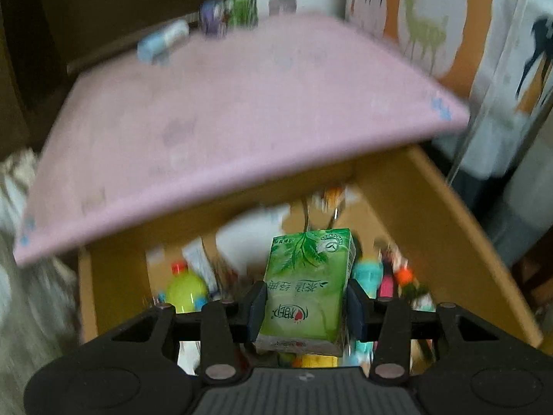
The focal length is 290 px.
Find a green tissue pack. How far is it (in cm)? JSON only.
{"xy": [308, 286], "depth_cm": 13.2}
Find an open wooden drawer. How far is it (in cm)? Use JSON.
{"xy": [435, 230], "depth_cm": 28.8}
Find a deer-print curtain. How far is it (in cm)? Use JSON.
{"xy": [520, 38], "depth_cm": 18.1}
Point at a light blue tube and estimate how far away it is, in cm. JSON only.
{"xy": [162, 39], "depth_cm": 32.7}
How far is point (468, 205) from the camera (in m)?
0.39
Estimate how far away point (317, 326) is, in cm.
12.0
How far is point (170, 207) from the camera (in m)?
0.20
